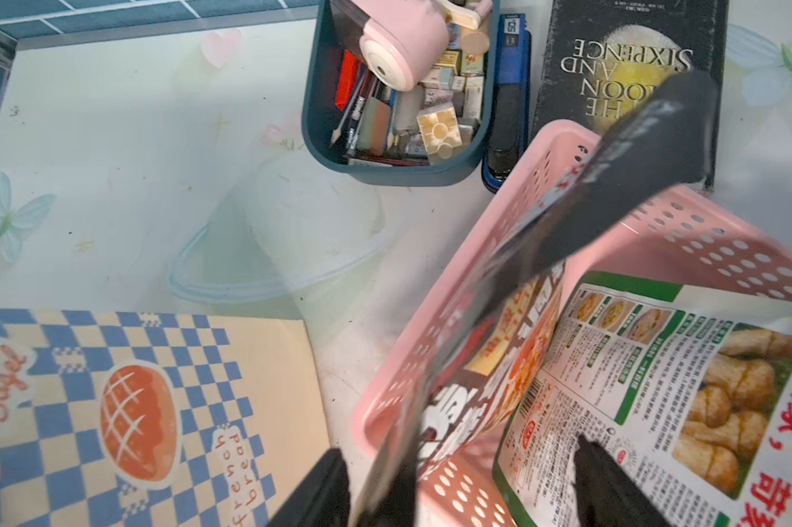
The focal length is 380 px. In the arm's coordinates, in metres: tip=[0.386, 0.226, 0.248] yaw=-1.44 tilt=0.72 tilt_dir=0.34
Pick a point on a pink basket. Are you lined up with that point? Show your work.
Pink basket: pixel (695, 227)
Going straight down, the gripper lands at: (455, 460)
Offset right in the image ≈ 0.139 m
Offset up in the image ≈ 0.103 m
Image right, in the arm's axes = (cos(yaw), sin(yaw)) = (cos(-1.44), sin(-1.44)) = (0.130, -0.991)
Image up, in the arm's axes = (-sin(yaw), cos(yaw)) = (0.991, 0.130)
Move = offset right · image right + offset up · image up = 0.139 · (0.130, -0.991) + 0.103 · (0.991, 0.130) = (0.120, -0.124) m
Goal = tip + move = (0.386, 0.226) + (0.120, -0.124) = (0.506, 0.102) m
Length of the move = √(0.120² + (-0.124)²) = 0.173 m
Lined up (within 0.02 m)? 0.173 ≥ 0.02, so no
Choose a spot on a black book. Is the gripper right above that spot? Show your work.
Black book: pixel (637, 42)
Going straight down, the gripper lands at: (455, 460)
Offset right in the image ≈ 0.126 m
Offset up in the image ≈ 0.274 m
Image right, in the arm's axes = (cos(yaw), sin(yaw)) = (cos(-1.44), sin(-1.44)) = (0.130, -0.991)
Image up, in the arm's axes = (-sin(yaw), cos(yaw)) = (0.991, 0.130)
Move = offset right · image right + offset up · image up = 0.126 · (0.130, -0.991) + 0.274 · (0.991, 0.130) = (0.288, -0.089) m
Goal = tip + move = (0.386, 0.226) + (0.288, -0.089) = (0.674, 0.137) m
Length of the move = √(0.288² + (-0.089)²) = 0.301 m
Lined up (within 0.02 m)? 0.301 ≥ 0.02, so no
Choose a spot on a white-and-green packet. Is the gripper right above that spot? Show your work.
White-and-green packet: pixel (725, 390)
Going straight down, the gripper lands at: (455, 460)
Offset right in the image ≈ 0.106 m
Offset up in the image ≈ 0.008 m
Image right, in the arm's axes = (cos(yaw), sin(yaw)) = (cos(-1.44), sin(-1.44)) = (0.130, -0.991)
Image up, in the arm's axes = (-sin(yaw), cos(yaw)) = (0.991, 0.130)
Move = offset right · image right + offset up · image up = 0.106 · (0.130, -0.991) + 0.008 · (0.991, 0.130) = (0.022, -0.104) m
Goal = tip + move = (0.386, 0.226) + (0.022, -0.104) = (0.408, 0.122) m
Length of the move = √(0.022² + (-0.104)²) = 0.106 m
Lined up (within 0.02 m)? 0.106 ≥ 0.02, so no
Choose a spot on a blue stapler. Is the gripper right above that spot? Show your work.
Blue stapler: pixel (509, 99)
Going straight down, the gripper lands at: (455, 460)
Offset right in the image ≈ 0.012 m
Offset up in the image ≈ 0.214 m
Image right, in the arm's axes = (cos(yaw), sin(yaw)) = (cos(-1.44), sin(-1.44)) = (0.130, -0.991)
Image up, in the arm's axes = (-sin(yaw), cos(yaw)) = (0.991, 0.130)
Move = offset right · image right + offset up · image up = 0.012 · (0.130, -0.991) + 0.214 · (0.991, 0.130) = (0.214, 0.016) m
Goal = tip + move = (0.386, 0.226) + (0.214, 0.016) = (0.600, 0.242) m
Length of the move = √(0.214² + 0.016²) = 0.215 m
Lined up (within 0.02 m)? 0.215 ≥ 0.02, so no
